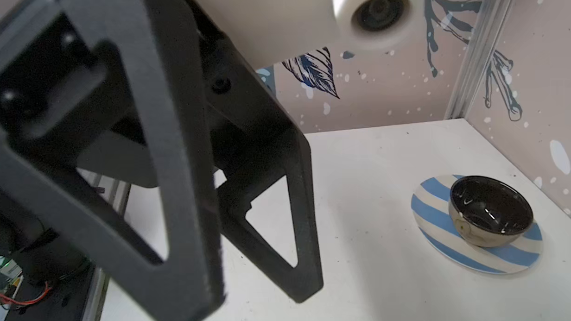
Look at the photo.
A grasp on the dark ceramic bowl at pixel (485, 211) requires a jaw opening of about 4.6 inches.
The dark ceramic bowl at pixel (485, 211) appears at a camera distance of 18.7 inches.
